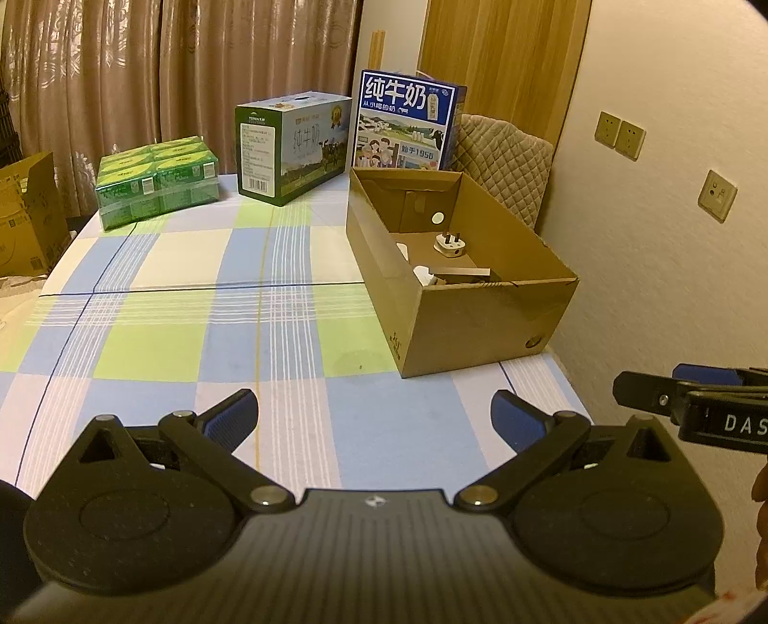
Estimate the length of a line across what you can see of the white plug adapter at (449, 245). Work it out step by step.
Real size ~ 5.5 cm
Edge pixels: (434, 243), (465, 247)
Size in the image = sqrt((465 - 434)**2 + (247 - 243)**2) = 31 px
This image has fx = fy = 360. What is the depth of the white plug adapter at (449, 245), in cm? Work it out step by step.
Distance = focal length * real size / size in the image = 360 * 5.5 / 31 = 63.9 cm
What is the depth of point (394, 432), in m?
0.353
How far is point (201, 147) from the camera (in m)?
0.689
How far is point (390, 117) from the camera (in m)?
0.724
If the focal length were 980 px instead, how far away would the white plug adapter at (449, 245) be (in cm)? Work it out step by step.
Distance = focal length * real size / size in the image = 980 * 5.5 / 31 = 173.9 cm
